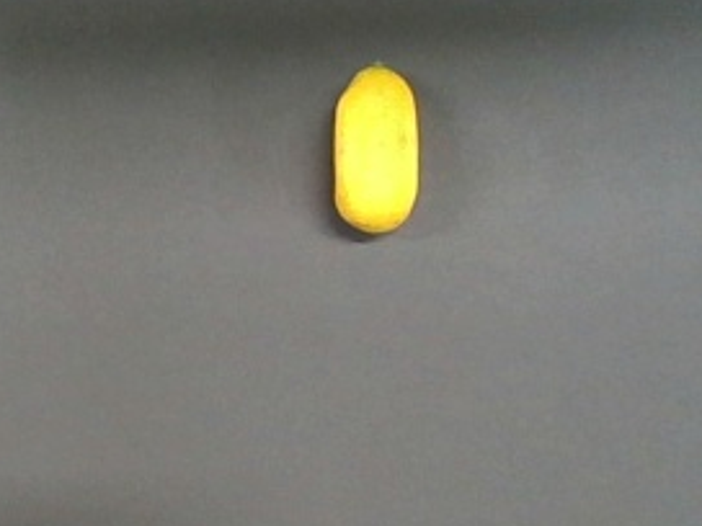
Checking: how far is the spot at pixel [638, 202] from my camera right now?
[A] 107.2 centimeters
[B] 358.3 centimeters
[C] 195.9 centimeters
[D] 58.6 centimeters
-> [D] 58.6 centimeters
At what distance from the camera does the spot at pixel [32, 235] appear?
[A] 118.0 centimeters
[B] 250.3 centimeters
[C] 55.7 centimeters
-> [C] 55.7 centimeters
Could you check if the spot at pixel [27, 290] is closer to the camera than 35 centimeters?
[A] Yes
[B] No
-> [B] No
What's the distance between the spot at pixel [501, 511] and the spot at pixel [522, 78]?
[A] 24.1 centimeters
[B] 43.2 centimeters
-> [A] 24.1 centimeters
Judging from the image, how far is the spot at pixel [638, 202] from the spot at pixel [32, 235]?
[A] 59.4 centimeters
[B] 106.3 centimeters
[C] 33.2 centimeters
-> [C] 33.2 centimeters
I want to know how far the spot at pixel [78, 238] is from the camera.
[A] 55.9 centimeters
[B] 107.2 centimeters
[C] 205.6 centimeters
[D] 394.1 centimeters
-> [A] 55.9 centimeters
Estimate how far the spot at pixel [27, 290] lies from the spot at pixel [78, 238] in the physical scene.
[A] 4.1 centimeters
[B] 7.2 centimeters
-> [A] 4.1 centimeters
